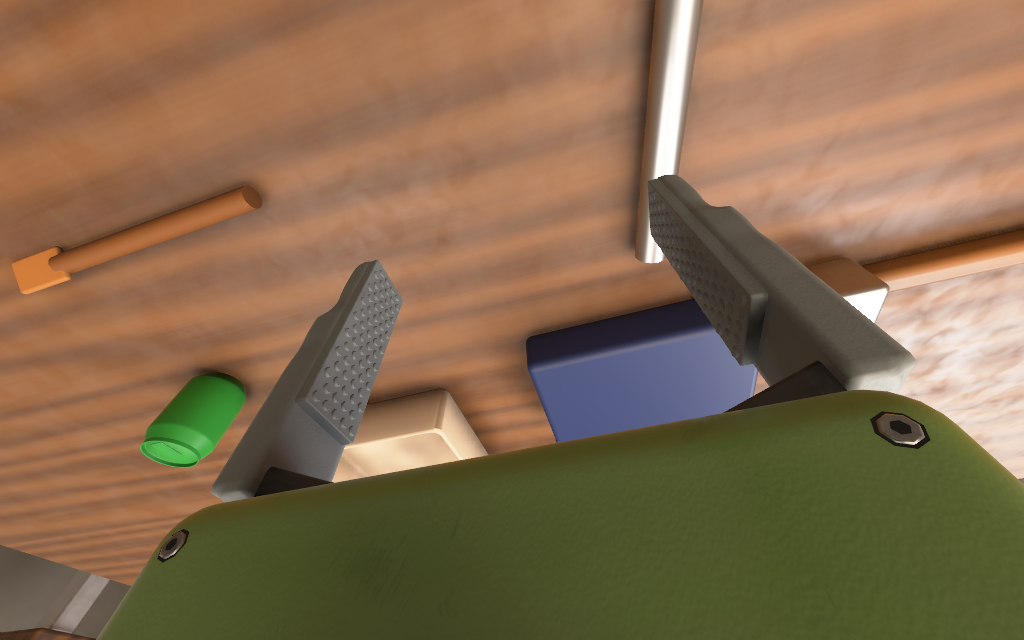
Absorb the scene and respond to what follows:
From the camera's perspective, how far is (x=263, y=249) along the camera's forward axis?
320mm

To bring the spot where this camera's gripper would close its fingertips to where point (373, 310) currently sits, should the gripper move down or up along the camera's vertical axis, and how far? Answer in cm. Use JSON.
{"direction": "down", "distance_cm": 2.5}

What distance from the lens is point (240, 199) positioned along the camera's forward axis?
0.27 metres

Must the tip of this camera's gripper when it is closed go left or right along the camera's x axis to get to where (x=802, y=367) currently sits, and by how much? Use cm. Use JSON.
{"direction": "right", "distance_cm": 5.4}

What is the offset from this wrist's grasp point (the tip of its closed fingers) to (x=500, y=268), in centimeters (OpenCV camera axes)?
(-1.1, -1.9, 19.3)

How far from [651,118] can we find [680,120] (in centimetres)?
1.8

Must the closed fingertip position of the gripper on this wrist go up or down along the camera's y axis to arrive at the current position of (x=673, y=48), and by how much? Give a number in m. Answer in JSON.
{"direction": "up", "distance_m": 0.131}

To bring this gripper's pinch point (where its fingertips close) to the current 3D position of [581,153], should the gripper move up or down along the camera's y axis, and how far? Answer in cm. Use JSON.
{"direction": "up", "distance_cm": 9.6}

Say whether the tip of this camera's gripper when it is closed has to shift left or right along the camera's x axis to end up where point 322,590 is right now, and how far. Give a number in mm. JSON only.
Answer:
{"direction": "left", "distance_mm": 22}

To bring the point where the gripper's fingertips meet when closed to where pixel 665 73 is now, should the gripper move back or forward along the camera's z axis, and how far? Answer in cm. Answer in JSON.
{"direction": "forward", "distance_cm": 8.0}

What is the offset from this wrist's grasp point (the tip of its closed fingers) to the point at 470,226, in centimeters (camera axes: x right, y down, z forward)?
(-3.5, -5.1, 16.6)

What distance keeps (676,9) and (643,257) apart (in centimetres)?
16.0

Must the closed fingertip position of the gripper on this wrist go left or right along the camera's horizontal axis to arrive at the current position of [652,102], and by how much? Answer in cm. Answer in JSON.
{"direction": "right", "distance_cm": 9.1}

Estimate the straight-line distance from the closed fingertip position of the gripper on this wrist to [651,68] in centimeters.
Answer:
17.9

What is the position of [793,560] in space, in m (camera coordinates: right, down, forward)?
(0.025, 0.022, 0.033)

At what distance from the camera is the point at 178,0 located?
0.709 feet

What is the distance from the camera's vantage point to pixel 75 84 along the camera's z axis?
241 mm

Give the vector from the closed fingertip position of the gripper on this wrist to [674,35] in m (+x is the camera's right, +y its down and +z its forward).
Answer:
(0.094, -0.136, 0.067)

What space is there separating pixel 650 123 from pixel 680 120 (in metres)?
0.02

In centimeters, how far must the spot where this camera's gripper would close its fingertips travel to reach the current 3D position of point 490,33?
17.3
